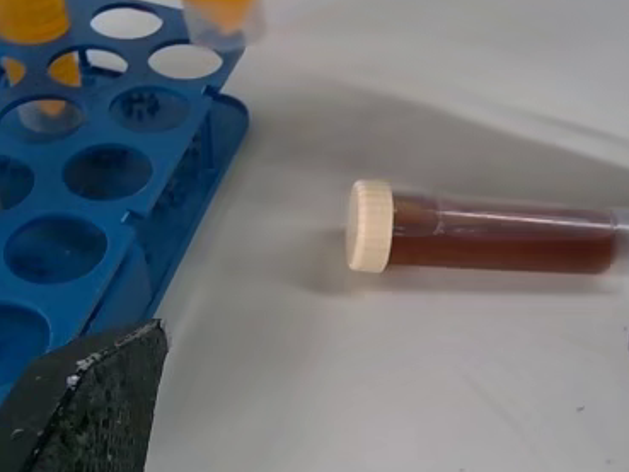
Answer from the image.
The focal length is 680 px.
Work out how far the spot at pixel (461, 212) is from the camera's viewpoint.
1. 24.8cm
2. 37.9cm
1.
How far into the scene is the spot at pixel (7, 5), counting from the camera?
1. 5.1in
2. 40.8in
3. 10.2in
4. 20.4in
3.
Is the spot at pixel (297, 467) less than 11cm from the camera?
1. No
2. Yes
1.
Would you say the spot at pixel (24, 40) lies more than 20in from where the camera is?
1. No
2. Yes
1.
